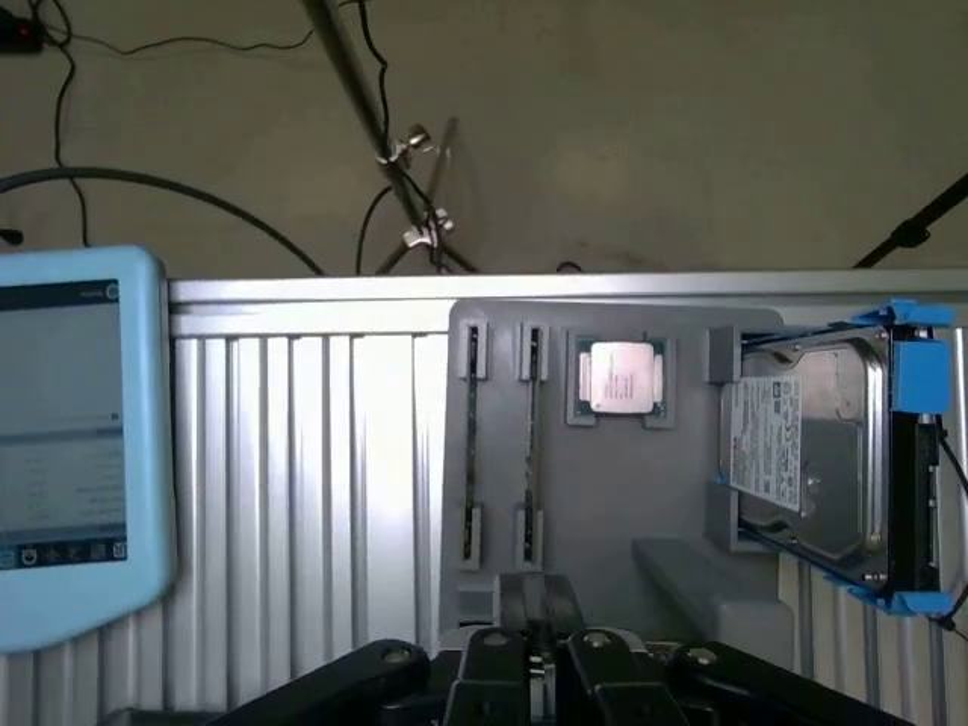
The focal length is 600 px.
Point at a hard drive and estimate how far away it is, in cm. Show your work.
Pixel: (832, 469)
Opposite edges: (821, 333), (843, 579)
Size in pixels = sqrt((843 - 821)**2 + (579 - 333)**2) = 247 px
Actual size ~ 10.2 cm
Distance = focal length * actual size / size in pixels = 600 * 10.2 / 247 = 24.8 cm
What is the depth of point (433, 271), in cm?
98.1
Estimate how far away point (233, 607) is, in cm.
37.2
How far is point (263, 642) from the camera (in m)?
0.37
